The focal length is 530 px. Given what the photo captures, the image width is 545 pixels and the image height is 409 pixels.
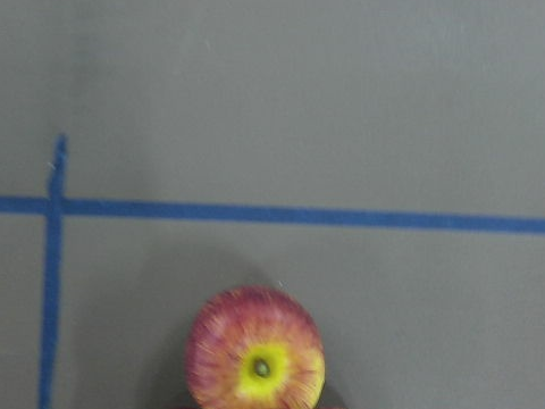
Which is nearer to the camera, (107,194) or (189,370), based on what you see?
(189,370)

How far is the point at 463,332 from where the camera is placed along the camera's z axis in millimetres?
319

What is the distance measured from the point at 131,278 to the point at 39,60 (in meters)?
0.135

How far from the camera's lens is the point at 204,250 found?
0.989 feet

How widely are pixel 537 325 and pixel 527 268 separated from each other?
0.035 metres

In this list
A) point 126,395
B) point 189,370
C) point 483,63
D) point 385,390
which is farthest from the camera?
point 483,63

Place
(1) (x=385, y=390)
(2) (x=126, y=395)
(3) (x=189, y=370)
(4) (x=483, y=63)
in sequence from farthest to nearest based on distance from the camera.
(4) (x=483, y=63)
(1) (x=385, y=390)
(2) (x=126, y=395)
(3) (x=189, y=370)

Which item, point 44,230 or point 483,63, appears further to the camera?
point 483,63

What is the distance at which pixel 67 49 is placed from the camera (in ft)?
0.981

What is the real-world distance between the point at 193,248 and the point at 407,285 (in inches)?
5.05

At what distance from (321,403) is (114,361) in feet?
0.396

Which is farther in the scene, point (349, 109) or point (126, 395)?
point (349, 109)

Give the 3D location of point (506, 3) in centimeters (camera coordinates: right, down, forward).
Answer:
(14.7, -12.6, 33.8)

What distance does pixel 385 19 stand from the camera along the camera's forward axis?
12.85 inches

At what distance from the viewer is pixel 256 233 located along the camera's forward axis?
1.005ft

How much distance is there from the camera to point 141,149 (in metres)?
0.301

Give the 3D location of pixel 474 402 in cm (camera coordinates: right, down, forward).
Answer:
(12.0, 11.8, 31.7)

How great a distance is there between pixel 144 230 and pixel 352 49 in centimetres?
16.4

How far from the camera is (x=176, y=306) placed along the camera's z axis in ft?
0.975

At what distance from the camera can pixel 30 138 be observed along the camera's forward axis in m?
0.294

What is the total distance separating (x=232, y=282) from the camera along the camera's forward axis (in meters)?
0.302

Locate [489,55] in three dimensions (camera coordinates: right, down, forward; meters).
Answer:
(0.135, -0.093, 0.334)
